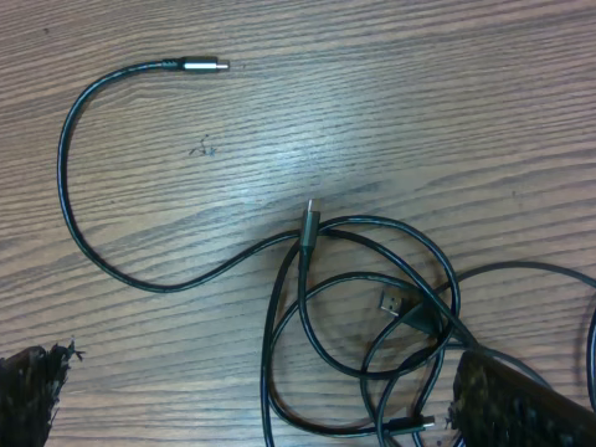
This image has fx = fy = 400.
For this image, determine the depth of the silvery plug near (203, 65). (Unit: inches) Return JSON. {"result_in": 10.2}
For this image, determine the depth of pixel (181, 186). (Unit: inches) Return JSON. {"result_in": 10.7}
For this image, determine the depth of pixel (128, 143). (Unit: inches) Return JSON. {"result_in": 10.6}
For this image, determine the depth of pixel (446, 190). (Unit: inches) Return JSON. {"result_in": 10.6}
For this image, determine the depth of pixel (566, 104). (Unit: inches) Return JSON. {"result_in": 10.4}
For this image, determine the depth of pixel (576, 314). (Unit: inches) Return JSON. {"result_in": 10.7}
